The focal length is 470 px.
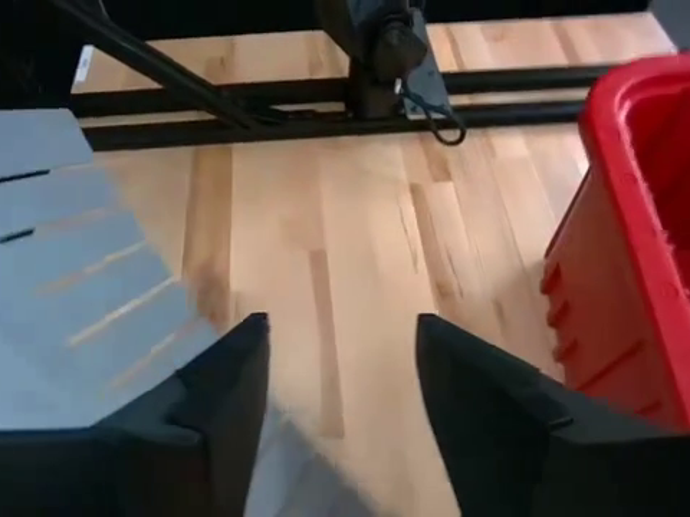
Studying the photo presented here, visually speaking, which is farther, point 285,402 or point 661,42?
point 661,42

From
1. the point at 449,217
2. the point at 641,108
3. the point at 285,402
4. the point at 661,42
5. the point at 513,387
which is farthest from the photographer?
the point at 661,42

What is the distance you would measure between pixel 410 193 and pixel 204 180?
0.706ft

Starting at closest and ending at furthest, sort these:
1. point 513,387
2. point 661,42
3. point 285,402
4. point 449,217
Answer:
point 513,387, point 285,402, point 449,217, point 661,42

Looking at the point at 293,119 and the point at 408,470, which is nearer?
the point at 408,470

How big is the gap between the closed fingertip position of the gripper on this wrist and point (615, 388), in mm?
260

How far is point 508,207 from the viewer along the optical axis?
489 mm

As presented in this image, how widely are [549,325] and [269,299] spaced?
24.7 cm

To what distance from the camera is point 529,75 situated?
22.50 inches

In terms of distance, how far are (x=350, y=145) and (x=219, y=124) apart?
14.5 cm

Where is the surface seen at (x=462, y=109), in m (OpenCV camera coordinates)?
(0.131, -0.168, 0.540)

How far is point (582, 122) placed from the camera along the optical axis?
0.29 meters

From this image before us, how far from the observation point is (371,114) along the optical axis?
0.51 m

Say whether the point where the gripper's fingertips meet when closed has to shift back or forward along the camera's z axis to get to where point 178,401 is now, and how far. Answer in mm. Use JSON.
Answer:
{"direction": "back", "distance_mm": 46}

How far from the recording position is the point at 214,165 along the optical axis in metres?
0.49

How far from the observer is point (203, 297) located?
419mm

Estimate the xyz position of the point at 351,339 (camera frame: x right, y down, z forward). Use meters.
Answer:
(0.005, 0.070, 0.409)

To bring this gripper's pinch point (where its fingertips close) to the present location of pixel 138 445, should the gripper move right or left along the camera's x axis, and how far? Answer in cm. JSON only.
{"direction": "left", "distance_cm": 2.0}

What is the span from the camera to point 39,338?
20.2 cm

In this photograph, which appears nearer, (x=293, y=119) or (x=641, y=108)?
(x=641, y=108)

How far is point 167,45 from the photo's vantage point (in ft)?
1.92

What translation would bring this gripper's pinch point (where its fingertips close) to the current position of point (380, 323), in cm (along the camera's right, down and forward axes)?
(2.9, 3.9, 30.8)

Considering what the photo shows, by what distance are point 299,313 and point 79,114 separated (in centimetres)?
34.7

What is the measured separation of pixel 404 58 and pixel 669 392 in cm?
34.3

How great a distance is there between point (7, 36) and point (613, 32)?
717 mm

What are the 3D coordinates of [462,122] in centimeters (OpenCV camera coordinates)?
(12.8, -15.0, 52.8)

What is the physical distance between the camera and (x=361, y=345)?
0.41 metres
